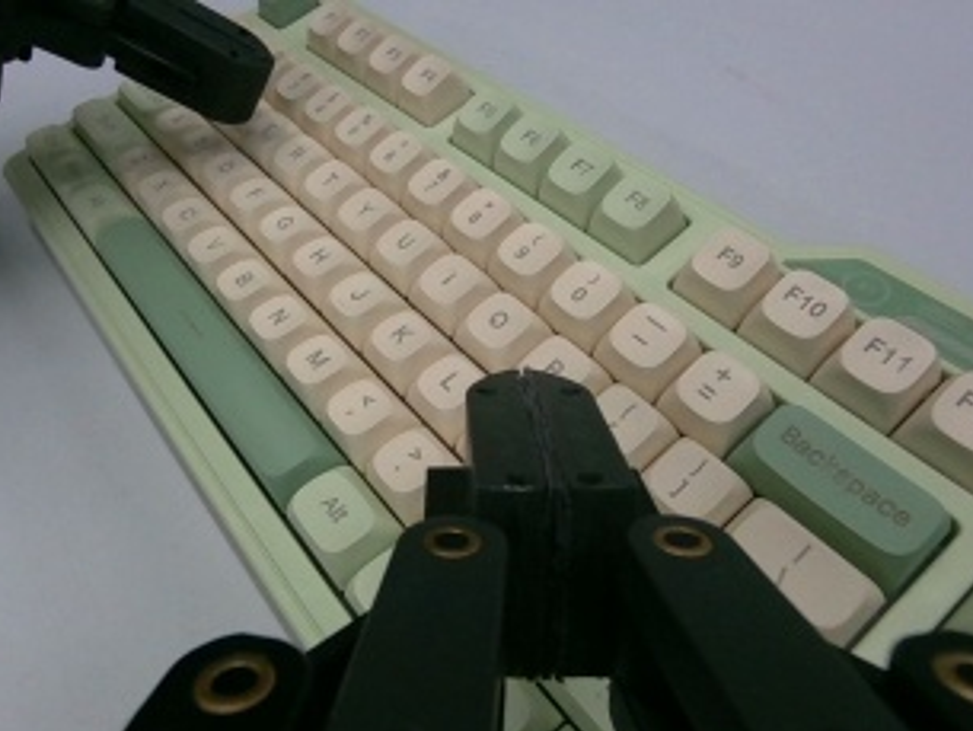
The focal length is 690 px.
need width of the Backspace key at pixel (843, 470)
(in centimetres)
1.8 centimetres.
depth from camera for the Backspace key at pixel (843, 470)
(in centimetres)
12.6 centimetres.
